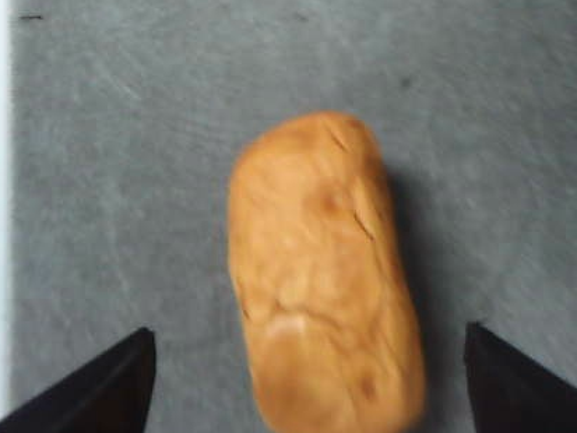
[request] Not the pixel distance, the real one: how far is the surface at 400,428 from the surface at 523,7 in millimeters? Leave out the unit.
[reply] 155
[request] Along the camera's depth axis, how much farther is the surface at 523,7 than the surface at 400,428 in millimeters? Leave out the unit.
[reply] 65
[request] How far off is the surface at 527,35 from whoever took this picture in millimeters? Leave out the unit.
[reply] 220
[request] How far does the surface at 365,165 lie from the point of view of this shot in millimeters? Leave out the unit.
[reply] 167
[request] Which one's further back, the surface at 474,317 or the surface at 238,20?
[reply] surface at 238,20
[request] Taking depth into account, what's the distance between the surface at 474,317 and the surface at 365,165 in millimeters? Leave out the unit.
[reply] 66
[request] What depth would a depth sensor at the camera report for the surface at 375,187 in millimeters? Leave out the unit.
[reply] 166
